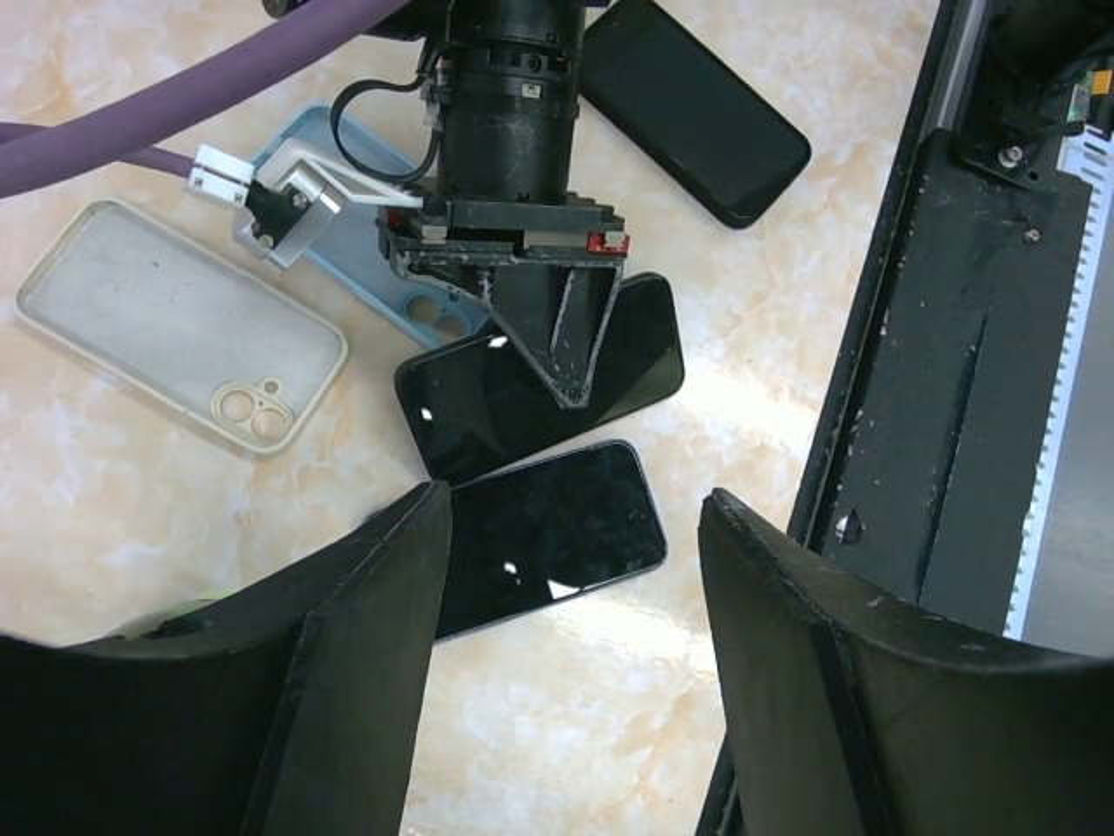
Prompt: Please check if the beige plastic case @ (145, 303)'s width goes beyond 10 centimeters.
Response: no

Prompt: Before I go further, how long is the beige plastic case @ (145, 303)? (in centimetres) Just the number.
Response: 15.6

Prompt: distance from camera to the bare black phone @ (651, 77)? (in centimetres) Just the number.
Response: 40.3

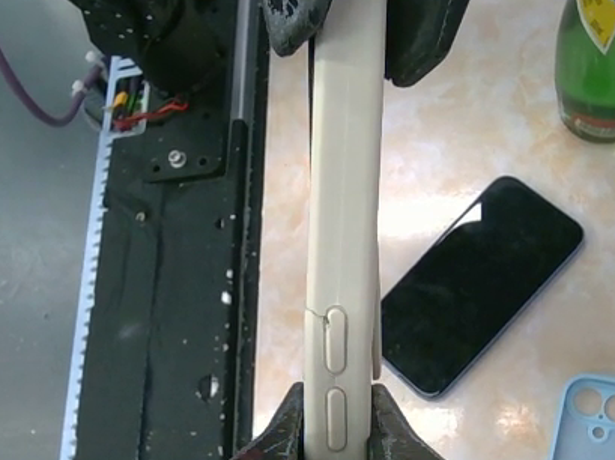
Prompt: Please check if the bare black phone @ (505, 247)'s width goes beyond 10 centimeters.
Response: no

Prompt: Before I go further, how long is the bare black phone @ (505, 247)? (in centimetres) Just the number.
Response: 14.5

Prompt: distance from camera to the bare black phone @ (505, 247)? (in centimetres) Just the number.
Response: 37.4

